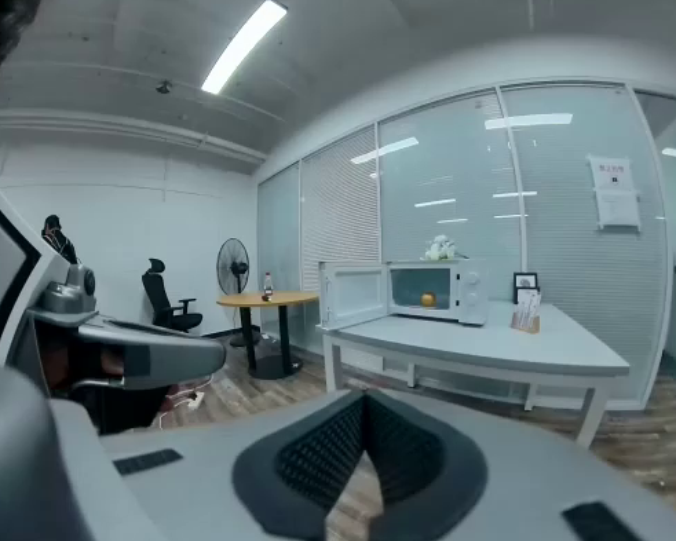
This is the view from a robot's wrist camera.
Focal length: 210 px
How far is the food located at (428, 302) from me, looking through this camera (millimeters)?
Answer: approx. 832 mm
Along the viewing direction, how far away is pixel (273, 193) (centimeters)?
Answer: approx. 289.6 cm
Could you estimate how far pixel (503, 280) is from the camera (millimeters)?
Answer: approx. 1110 mm
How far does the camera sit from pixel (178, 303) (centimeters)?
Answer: approx. 253.1 cm
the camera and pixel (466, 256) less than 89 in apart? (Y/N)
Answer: Y
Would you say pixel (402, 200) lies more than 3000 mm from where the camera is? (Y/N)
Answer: N
